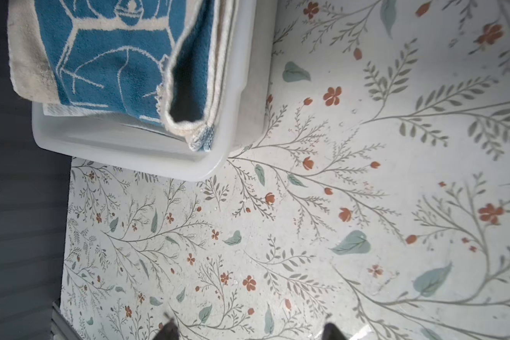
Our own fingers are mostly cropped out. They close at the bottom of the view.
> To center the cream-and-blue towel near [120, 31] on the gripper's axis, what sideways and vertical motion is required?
left by 0.139 m; up by 0.104 m
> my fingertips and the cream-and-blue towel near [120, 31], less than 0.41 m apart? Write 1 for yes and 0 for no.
1
